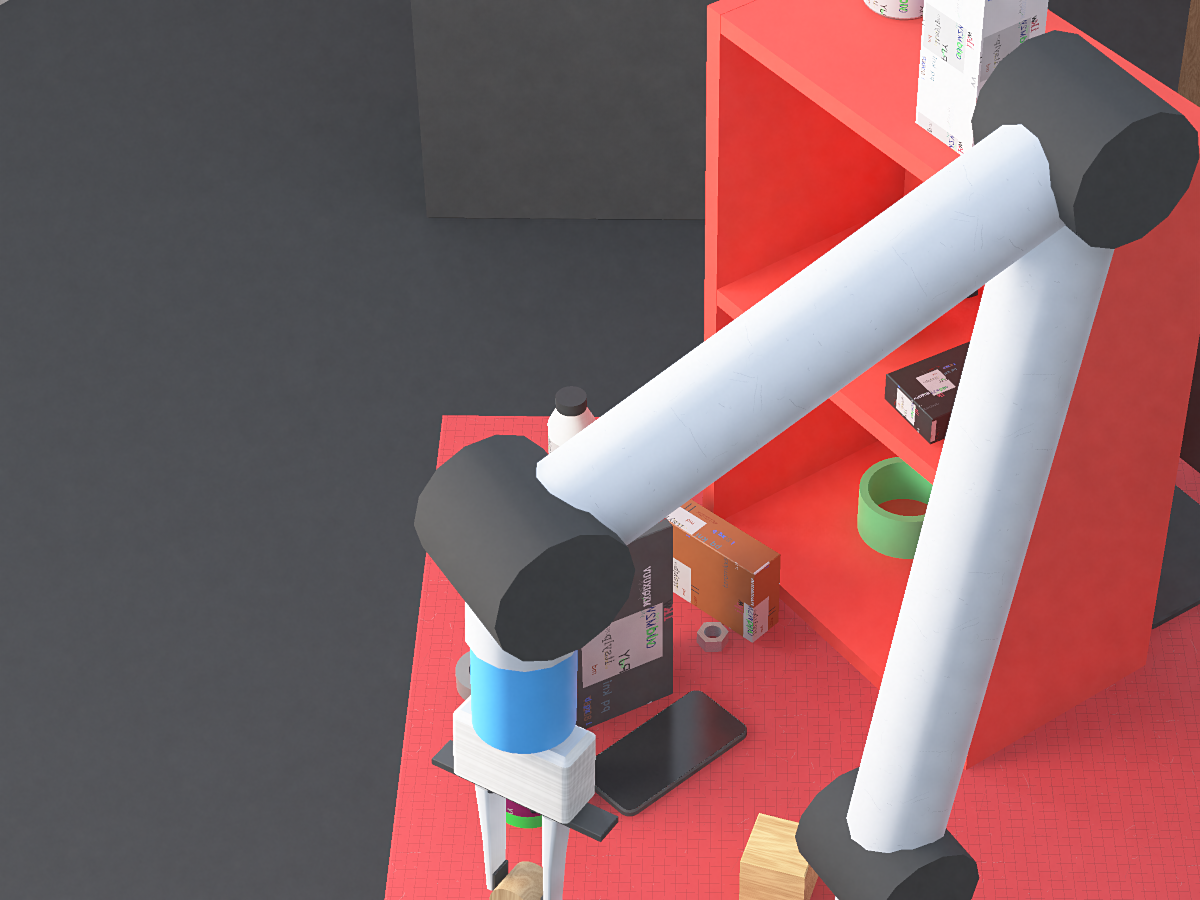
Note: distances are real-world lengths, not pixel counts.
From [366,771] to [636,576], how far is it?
120.0cm

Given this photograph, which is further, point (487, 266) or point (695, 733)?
point (487, 266)

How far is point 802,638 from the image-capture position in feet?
8.421

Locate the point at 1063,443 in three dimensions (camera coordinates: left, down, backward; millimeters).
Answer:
(-376, -5, -2241)

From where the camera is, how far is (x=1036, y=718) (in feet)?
8.094

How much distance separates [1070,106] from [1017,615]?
0.744 m

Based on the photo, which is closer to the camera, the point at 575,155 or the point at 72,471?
the point at 72,471

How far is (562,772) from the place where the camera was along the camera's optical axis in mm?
1779

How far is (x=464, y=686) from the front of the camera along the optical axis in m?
2.504

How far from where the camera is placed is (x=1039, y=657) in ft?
7.906

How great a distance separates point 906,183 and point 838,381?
86.8 centimetres

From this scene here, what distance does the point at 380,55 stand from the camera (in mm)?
4723

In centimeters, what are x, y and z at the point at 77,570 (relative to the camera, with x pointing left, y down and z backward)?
(71.7, 16.5, -379.2)

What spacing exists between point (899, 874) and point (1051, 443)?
386mm

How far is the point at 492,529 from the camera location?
166.7 cm

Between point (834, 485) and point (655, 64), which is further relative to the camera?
point (655, 64)

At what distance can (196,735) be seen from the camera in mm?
3560
